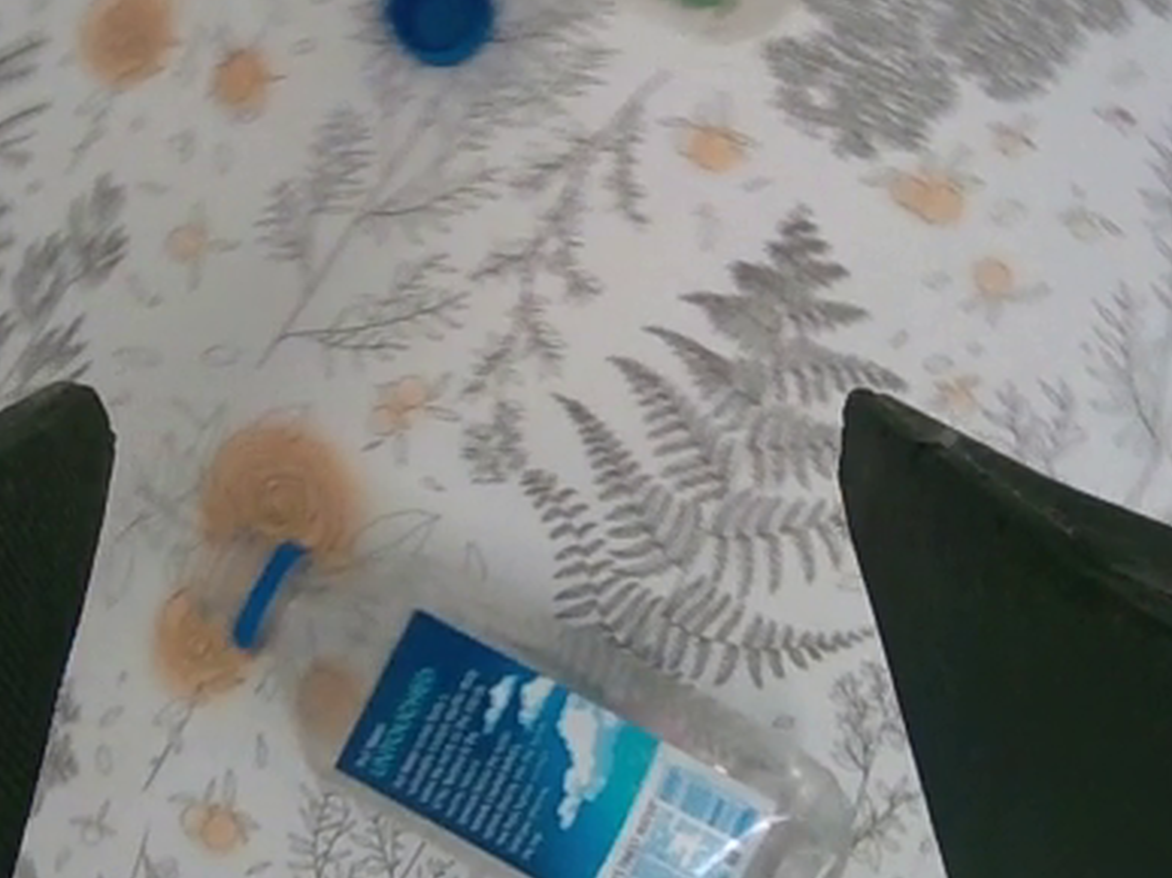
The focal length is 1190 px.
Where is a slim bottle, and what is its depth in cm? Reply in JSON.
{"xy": [549, 773], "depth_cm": 25.8}
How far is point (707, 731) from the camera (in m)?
0.309
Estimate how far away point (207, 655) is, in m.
0.327
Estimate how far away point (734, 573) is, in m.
0.312
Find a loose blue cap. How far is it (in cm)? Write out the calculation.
Location: (443, 7)
Endpoints: (386, 7), (492, 7)
Apparent size = 492 - 386 = 106 px
Real size ~ 2.9 cm
Depth = focal length * real size / apparent size = 1190 * 2.9 / 106 = 32.6 cm
